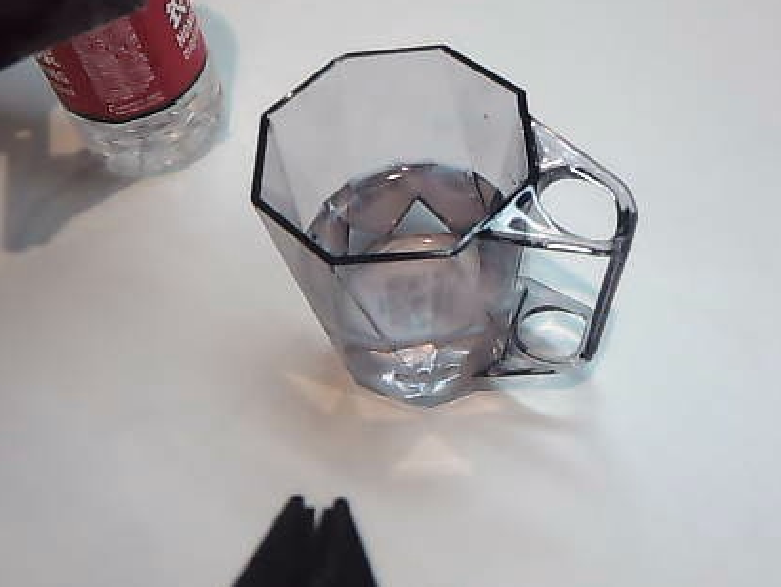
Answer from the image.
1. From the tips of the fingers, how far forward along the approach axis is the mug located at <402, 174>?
The mug located at <402, 174>: 0.193 m.
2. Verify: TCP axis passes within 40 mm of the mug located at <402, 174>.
No
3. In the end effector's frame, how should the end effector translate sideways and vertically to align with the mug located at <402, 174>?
It's 0.005 m to the right and 0.065 m down.
